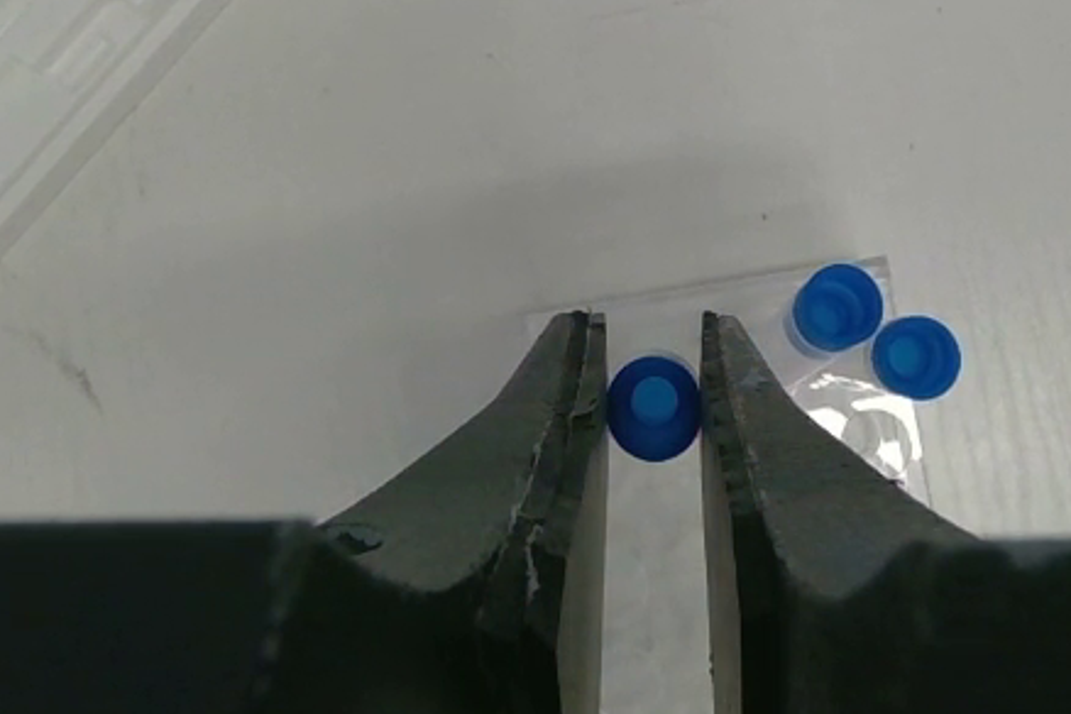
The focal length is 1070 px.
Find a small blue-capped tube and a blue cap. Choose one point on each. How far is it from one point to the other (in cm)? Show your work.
Small blue-capped tube: at (839, 304), depth ≈ 16.1 cm
Blue cap: at (918, 360), depth ≈ 15.9 cm
Gap across the image ≈ 1.4 cm
Depth gap = 16.1 − 15.9 = 0.2 cm
Straight-line distance = √(gap across the image² + depth gap²) = √(1.4² + 0.2²) = 1.4 cm
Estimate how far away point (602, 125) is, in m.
0.26
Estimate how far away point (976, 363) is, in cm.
24.5
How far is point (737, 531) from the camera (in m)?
0.08
